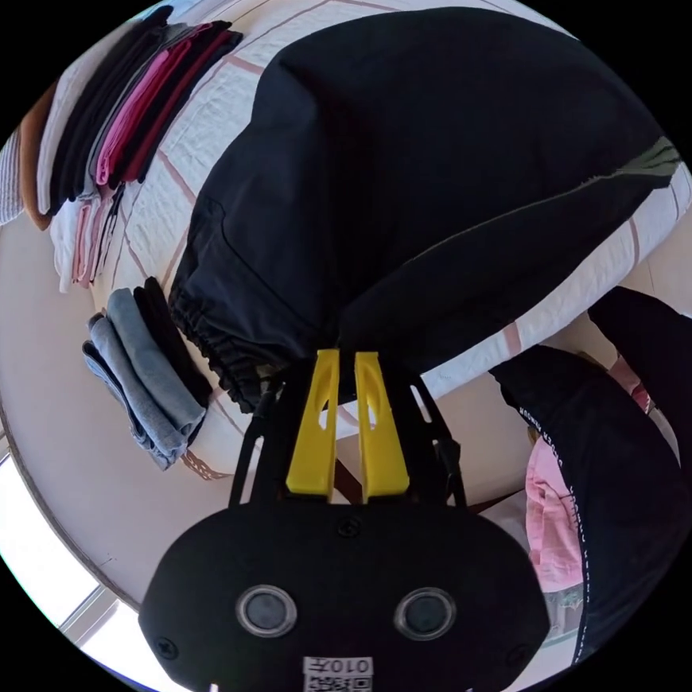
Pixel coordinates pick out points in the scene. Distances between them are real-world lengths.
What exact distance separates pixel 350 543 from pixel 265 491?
3.0cm

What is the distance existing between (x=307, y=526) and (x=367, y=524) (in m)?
0.015

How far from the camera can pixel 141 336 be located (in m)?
0.226

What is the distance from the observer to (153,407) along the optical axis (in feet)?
0.702

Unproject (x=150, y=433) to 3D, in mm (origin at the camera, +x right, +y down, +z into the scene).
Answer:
(-253, 110, 206)

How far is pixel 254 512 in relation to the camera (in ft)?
0.150

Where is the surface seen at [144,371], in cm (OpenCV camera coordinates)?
(-25.8, 2.9, 21.3)

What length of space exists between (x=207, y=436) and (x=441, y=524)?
44.4 cm

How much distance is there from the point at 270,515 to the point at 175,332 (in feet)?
1.081

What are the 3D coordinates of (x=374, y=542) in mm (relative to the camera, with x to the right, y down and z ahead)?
(7, 47, 40)

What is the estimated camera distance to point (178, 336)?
27.2 centimetres

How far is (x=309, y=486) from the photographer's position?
2.32 inches

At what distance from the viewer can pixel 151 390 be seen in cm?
21.6

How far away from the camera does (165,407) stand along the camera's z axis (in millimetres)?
223

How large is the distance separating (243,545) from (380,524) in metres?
0.035

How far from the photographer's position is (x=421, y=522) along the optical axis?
44 mm

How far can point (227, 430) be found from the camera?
0.311 m

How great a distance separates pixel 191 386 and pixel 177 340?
0.071 metres
